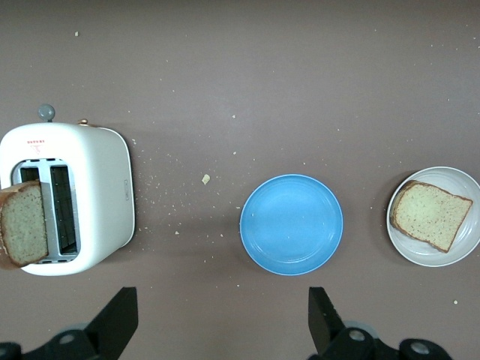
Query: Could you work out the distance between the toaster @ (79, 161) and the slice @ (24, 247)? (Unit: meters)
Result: 0.129 m.
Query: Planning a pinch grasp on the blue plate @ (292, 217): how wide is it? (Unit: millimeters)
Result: 197 mm.
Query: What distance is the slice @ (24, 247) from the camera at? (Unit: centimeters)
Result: 37.2 cm.
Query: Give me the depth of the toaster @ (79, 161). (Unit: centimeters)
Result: 40.4 cm.
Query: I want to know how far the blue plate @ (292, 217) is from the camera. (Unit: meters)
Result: 0.572 m.
